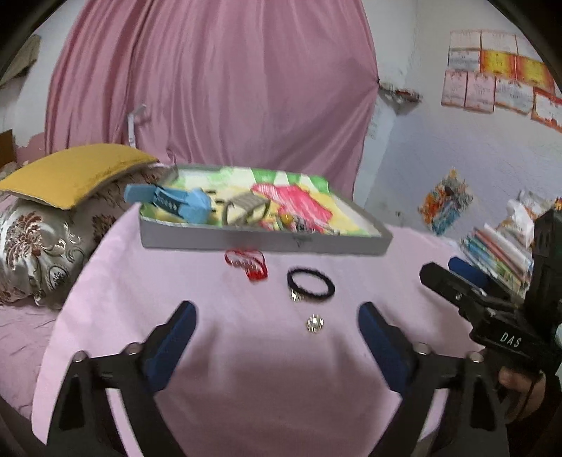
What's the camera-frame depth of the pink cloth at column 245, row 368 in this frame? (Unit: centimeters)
12.8 cm

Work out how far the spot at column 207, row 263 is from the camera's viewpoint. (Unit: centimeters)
20.9 cm

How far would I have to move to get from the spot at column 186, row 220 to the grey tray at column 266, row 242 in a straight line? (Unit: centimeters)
9.5 cm

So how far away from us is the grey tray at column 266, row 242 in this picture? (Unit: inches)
9.4 in

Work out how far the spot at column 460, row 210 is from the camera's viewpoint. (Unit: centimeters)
79.4 cm

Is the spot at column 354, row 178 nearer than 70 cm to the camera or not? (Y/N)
N

